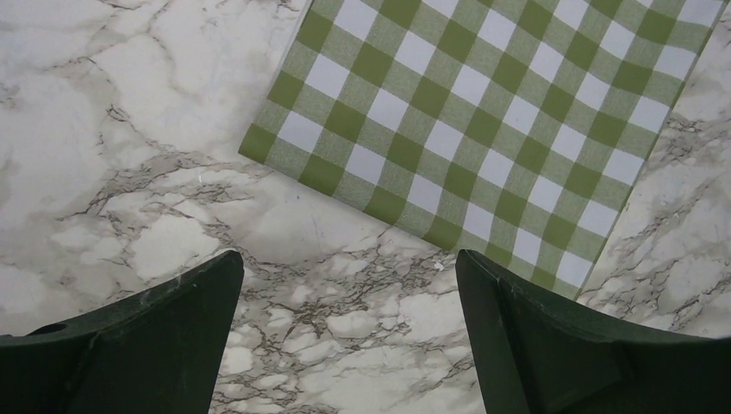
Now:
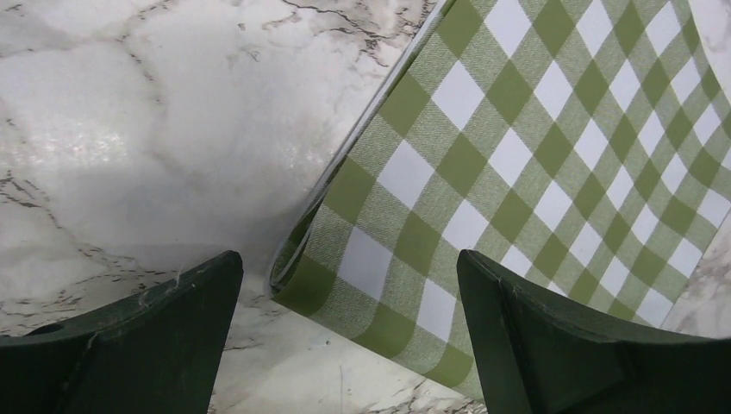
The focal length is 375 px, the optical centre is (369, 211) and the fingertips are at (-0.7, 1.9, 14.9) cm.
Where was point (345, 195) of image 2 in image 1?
[282, 92]
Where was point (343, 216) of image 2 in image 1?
[281, 104]
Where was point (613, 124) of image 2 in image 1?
[518, 10]
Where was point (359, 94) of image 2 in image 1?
[283, 31]
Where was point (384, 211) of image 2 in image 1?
[315, 102]
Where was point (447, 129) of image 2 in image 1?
[353, 41]
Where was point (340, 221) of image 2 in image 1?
[279, 107]
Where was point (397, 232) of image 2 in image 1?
[327, 114]
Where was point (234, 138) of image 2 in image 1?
[212, 72]
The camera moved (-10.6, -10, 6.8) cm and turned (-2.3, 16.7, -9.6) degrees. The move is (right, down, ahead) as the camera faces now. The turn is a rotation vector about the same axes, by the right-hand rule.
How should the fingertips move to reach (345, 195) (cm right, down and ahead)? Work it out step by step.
Match in image 1: (282, 92)
Lens distortion: small
Corrected for the turn = (282, 92) rotated by (2.3, -16.7, 9.6) degrees = (179, 36)
Parallax in x = 179 - 345 = -166 px
Pixels from centre = 179 - 369 = -190 px
Depth = (focal length * move right - pixels from centre * move ahead) / parallax = (375 * (-10.6) - (-190) * 6.8) / (-166) = (-3975 - (-1292)) / (-166) = -2683 / (-166) = 16.2 cm
Right of the camera = (x - centre x) * depth / focal length = (345 - 369) * 16.2 / 375 = -1.0 cm
Down from the camera = (y - centre y) * depth / focal length = (195 - 211) * 16.2 / 375 = -0.7 cm
Offset = (right, down, depth) - fingertips = (-1.0, -0.7, 16.2) - (-0.7, 1.9, 14.9) = (-0.3, -2.6, 1.3) cm
Between the fingers? no
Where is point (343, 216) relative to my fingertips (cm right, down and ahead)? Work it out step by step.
Match in image 1: (281, 104)
Lens distortion: small
Corrected for the turn = (281, 104) rotated by (2.3, -16.7, 9.6) degrees = (176, 49)
Parallax in x = 176 - 343 = -167 px
Pixels from centre = 176 - 369 = -193 px
Depth = (focal length * move right - pixels from centre * move ahead) / parallax = (375 * (-10.6) - (-193) * 6.8) / (-167) = (-3975 - (-1312.4)) / (-167) = -2662.6 / (-167) = 15.9 cm
Right of the camera = (x - centre x) * depth / focal length = (343 - 369) * 15.9 / 375 = -1.1 cm
Down from the camera = (y - centre y) * depth / focal length = (216 - 211) * 15.9 / 375 = 0.2 cm
Offset = (right, down, depth) - fingertips = (-1.1, 0.2, 15.9) - (-0.7, 1.9, 14.9) = (-0.4, -1.7, 1.0) cm
Between the fingers? no
